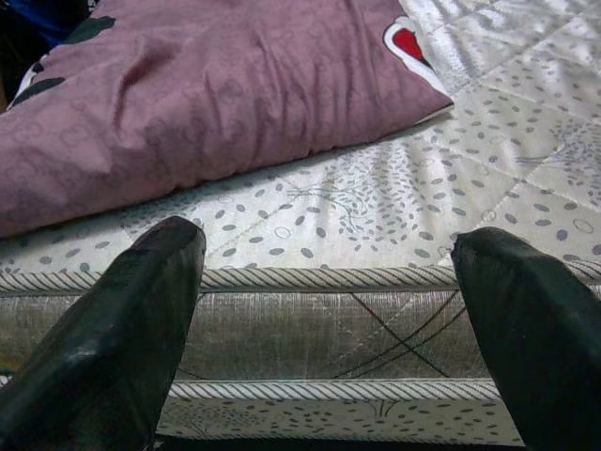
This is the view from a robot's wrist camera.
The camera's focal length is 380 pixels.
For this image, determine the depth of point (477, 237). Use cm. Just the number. 9.2
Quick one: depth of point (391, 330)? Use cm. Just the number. 21.0
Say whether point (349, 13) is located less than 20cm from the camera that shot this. No
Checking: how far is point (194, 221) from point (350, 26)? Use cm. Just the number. 18.1
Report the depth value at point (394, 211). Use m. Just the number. 0.242
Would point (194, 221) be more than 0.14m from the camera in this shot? Yes
